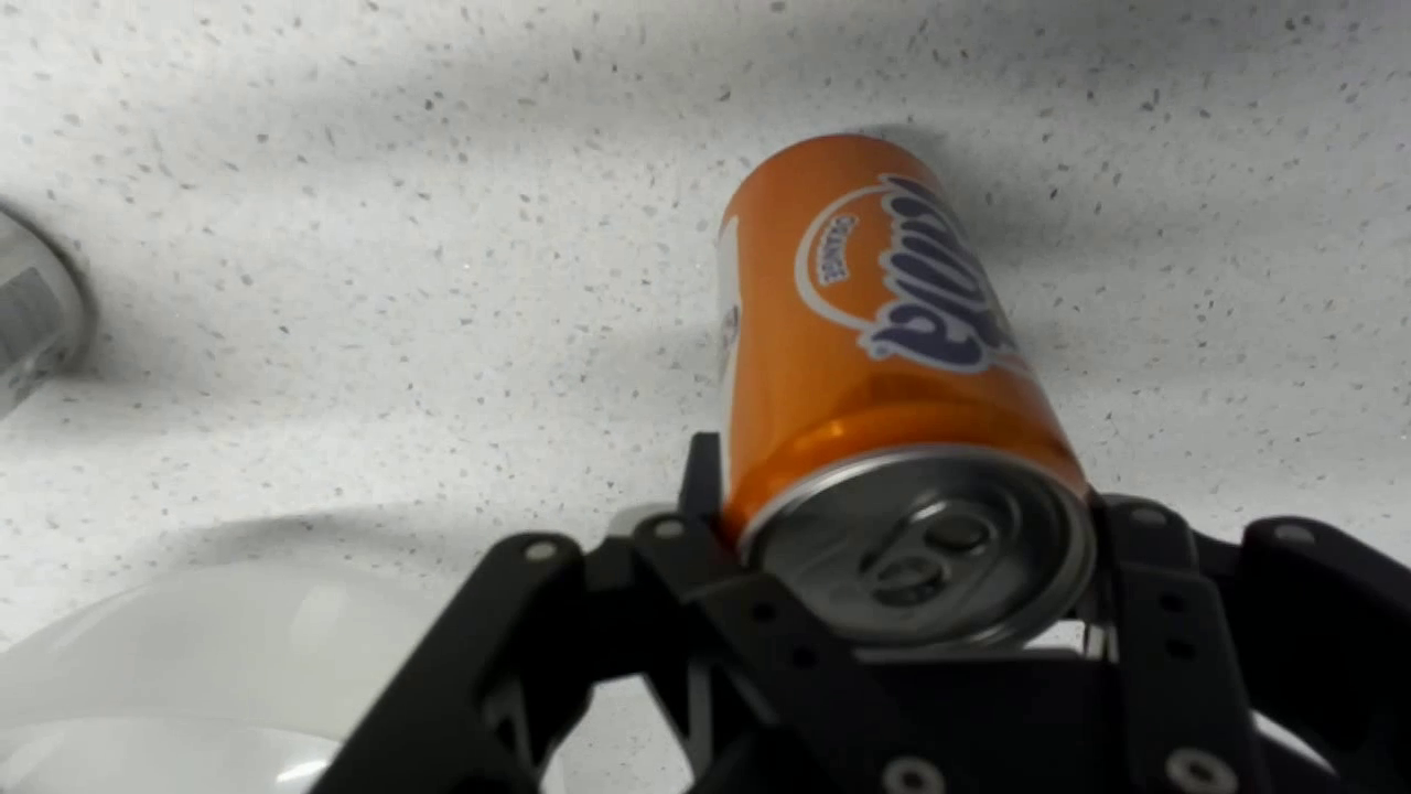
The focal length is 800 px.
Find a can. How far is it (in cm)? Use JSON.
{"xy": [904, 478], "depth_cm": 12.0}
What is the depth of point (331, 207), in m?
0.210
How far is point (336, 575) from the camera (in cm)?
25.1
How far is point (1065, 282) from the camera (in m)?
0.234
